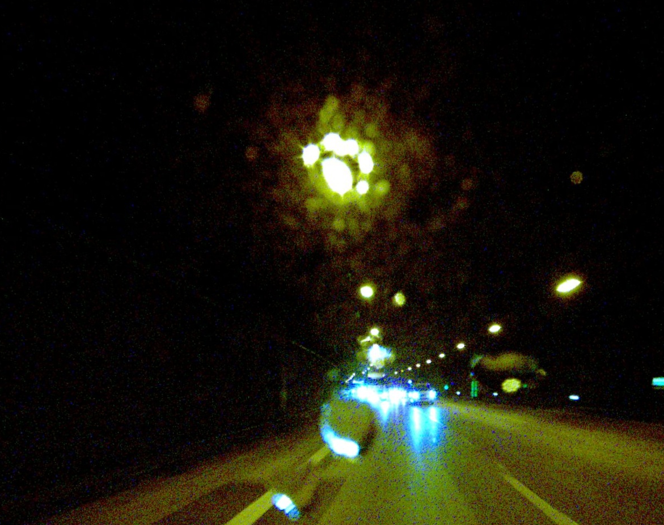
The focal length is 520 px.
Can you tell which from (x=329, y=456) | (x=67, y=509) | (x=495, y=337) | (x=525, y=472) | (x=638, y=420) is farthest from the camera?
(x=495, y=337)

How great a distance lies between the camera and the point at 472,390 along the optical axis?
58216 mm

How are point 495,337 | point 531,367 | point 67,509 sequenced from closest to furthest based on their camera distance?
point 67,509, point 495,337, point 531,367

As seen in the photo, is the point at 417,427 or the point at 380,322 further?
the point at 380,322

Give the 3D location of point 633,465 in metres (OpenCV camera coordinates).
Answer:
(5.70, 3.68, 8.60)

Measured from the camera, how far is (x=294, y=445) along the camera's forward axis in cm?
1504

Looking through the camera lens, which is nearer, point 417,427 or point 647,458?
point 647,458

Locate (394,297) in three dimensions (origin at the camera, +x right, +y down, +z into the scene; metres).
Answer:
(2.86, 1.51, 24.04)

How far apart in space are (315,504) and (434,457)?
4.84 metres

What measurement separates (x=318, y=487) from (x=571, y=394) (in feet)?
80.7

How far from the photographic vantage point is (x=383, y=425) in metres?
21.4

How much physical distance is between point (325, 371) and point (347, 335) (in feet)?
36.4

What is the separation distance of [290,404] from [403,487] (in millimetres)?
19990

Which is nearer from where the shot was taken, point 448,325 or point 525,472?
point 525,472

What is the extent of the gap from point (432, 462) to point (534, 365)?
28705mm

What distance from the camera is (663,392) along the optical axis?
718 inches

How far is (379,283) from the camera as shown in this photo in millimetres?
19172

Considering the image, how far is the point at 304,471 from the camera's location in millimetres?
10006

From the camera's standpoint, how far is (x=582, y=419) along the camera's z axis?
785 inches

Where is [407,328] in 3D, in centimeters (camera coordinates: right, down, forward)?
(462, 384, 3148)

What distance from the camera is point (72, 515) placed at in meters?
7.15

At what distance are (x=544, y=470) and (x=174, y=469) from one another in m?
7.56

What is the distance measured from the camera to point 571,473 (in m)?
8.21
